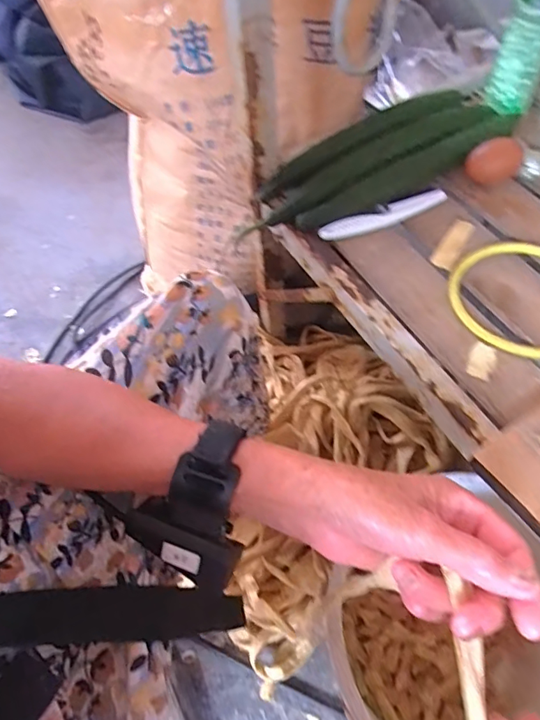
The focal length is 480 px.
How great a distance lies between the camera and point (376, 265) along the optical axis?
471 millimetres

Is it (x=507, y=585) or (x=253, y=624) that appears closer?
(x=507, y=585)

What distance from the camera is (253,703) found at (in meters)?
0.599

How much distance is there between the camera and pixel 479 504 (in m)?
0.261

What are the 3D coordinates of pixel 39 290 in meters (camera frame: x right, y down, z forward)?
(-0.435, -0.132, 0.913)

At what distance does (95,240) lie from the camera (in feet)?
3.317

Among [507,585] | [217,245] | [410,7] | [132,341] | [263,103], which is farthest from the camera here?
[410,7]

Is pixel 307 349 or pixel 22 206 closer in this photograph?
pixel 307 349

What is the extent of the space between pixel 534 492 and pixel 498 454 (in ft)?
0.109

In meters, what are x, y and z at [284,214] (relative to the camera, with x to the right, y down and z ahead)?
(0.015, -0.148, 0.490)

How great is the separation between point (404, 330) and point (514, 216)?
18.8cm

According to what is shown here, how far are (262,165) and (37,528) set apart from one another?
0.394m

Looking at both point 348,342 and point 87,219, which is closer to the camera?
point 348,342

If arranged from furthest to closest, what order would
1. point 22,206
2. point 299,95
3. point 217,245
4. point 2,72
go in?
point 2,72 → point 22,206 → point 217,245 → point 299,95

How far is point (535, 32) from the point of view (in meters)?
0.481

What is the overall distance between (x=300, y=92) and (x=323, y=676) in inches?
27.66

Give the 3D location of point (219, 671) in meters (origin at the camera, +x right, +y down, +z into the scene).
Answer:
(-0.064, 0.396, 0.614)

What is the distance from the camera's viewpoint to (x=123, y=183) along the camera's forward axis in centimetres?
102.3

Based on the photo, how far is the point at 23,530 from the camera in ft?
1.004

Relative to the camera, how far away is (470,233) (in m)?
0.469

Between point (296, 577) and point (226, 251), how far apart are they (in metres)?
0.471

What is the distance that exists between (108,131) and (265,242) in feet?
2.548

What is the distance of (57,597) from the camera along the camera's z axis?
0.960ft
